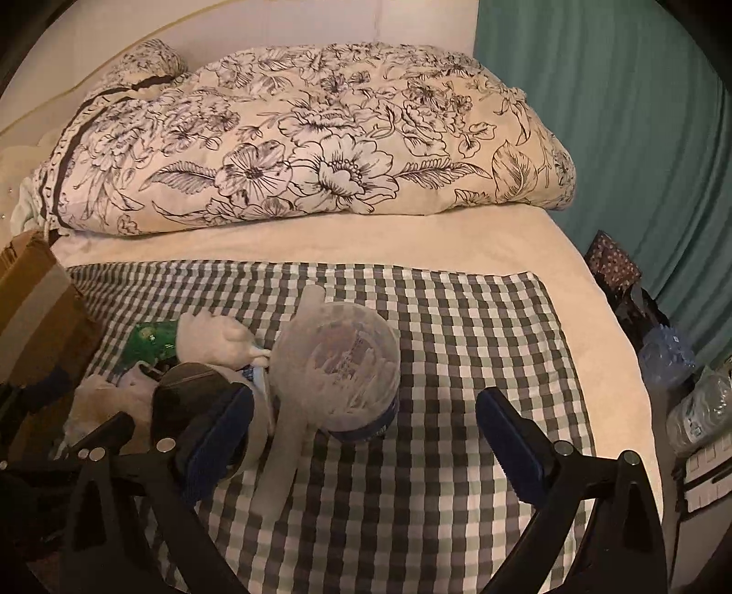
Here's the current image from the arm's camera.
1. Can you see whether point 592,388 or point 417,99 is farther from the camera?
point 417,99
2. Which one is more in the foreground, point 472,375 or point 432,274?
point 472,375
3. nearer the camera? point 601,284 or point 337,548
point 337,548
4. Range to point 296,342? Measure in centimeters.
14.0 cm
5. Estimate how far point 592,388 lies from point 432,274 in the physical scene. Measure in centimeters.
19.7 cm
